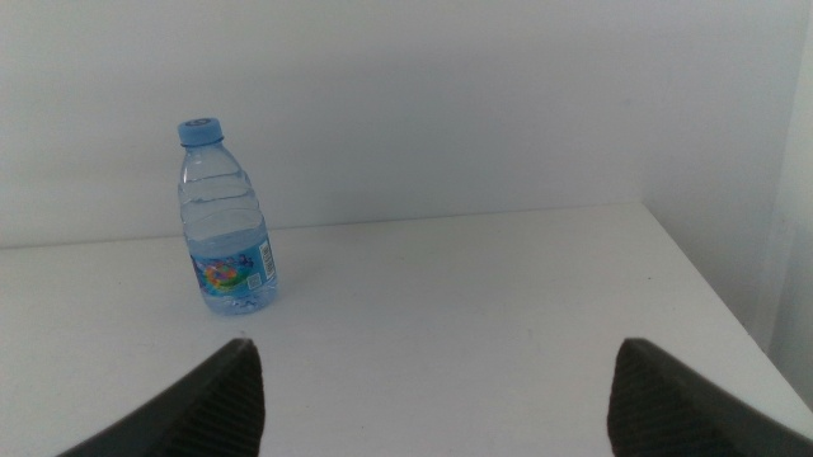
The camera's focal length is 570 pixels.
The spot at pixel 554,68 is 15.9 cm above the table.
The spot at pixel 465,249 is 0.0 cm above the table.
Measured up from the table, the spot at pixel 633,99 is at 12.0 cm.
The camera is 26.2 cm above the table.
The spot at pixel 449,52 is 18.4 cm above the table.
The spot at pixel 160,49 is 21.2 cm above the table.
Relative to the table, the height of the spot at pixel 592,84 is 14.0 cm.
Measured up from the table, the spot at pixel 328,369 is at 0.0 cm.
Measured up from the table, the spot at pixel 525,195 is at 2.2 cm.
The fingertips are 18.3 cm off the table.
